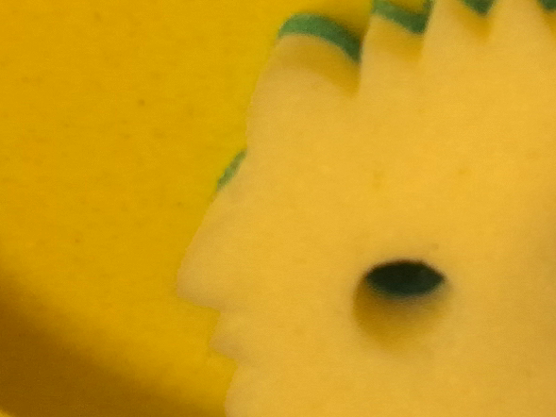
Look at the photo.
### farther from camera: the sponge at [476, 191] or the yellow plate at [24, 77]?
The yellow plate is the farther one.

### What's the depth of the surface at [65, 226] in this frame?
It's about 18.9 cm away.

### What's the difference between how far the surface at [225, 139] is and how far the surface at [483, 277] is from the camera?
The surface at [225, 139] is farther by 3.0 cm.

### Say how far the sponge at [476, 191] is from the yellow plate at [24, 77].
I'd say 8.1 cm.

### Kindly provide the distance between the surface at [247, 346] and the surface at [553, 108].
Best guess: 6.0 cm.

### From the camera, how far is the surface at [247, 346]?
It's roughly 15.9 cm from the lens.

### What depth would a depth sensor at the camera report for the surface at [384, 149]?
14.8 cm, roughly.

